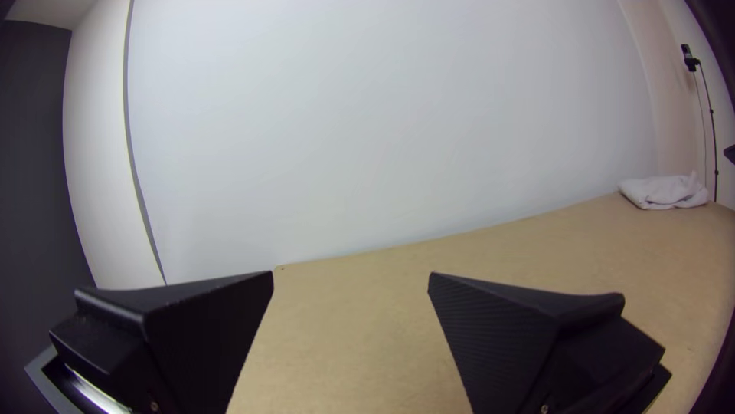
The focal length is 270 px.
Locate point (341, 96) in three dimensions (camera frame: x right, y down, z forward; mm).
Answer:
(-20, -236, 515)

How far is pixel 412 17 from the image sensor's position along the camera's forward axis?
466 millimetres

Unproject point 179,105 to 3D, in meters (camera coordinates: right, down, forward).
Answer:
(-0.431, -0.264, 0.527)

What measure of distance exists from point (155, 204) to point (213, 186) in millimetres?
218

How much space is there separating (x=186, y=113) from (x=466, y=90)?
661 mm

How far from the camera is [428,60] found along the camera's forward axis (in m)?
0.489

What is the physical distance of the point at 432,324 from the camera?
0.283 m

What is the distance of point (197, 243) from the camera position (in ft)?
1.971

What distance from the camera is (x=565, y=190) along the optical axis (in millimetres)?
529

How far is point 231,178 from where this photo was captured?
1.839 ft

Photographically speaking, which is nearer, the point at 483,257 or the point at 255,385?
the point at 255,385

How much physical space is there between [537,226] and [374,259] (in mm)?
360

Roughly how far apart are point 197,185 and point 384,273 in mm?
480

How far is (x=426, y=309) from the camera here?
0.319 m

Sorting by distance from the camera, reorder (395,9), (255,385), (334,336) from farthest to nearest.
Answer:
(395,9) > (334,336) > (255,385)

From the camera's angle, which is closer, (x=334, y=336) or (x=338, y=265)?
(x=334, y=336)

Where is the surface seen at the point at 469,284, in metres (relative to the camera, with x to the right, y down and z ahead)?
(0.038, 0.024, 0.077)

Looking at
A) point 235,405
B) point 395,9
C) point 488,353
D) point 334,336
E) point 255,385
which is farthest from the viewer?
point 395,9

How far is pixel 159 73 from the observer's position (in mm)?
508

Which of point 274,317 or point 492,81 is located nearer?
point 274,317

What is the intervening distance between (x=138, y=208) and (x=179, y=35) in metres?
0.506

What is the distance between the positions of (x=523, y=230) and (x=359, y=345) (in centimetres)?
41.4

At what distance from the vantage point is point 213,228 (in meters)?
0.589
